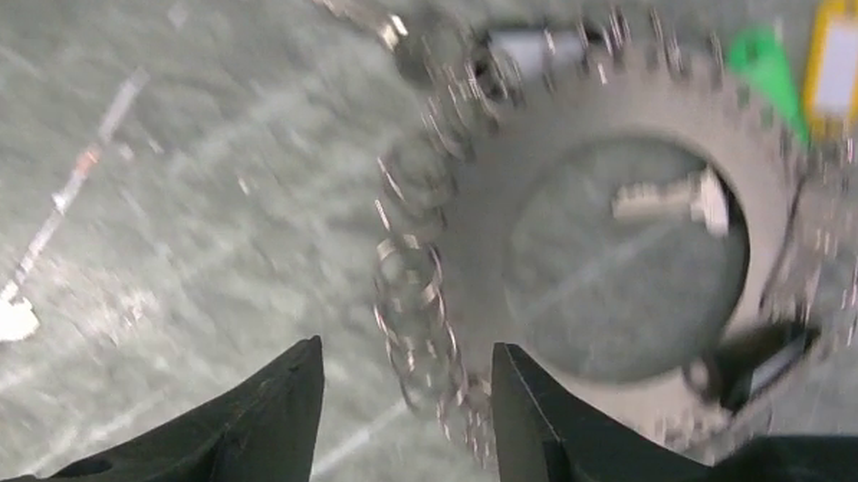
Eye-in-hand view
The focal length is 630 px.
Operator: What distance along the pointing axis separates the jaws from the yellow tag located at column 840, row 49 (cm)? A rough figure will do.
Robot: 11 centimetres
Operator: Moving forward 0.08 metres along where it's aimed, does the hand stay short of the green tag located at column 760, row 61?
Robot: yep
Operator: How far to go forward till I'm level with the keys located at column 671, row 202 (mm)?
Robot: 76 millimetres
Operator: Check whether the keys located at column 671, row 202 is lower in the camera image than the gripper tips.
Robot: nope
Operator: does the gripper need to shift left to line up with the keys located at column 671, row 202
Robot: nope
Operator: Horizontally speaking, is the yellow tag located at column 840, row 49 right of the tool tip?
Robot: yep
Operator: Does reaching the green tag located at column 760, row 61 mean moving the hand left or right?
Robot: right
